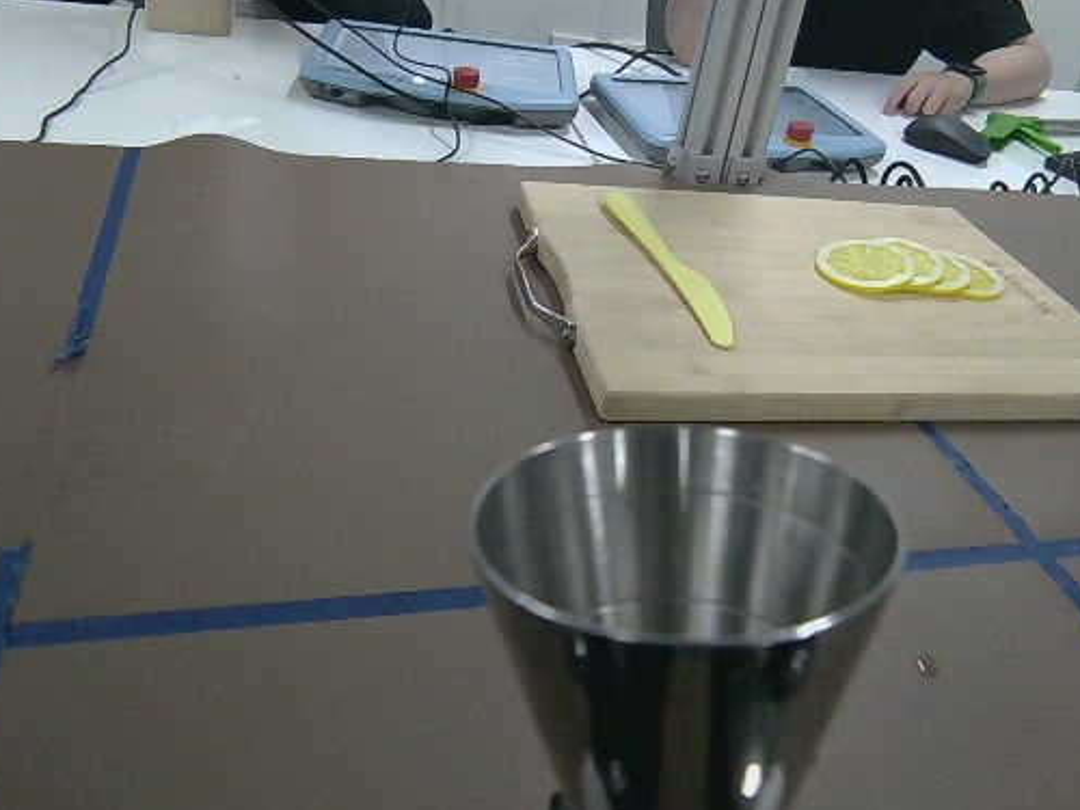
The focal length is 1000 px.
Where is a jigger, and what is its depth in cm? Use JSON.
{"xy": [687, 579], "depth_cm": 14.5}
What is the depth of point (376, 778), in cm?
29.5
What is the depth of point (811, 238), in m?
0.645
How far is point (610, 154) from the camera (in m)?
1.056
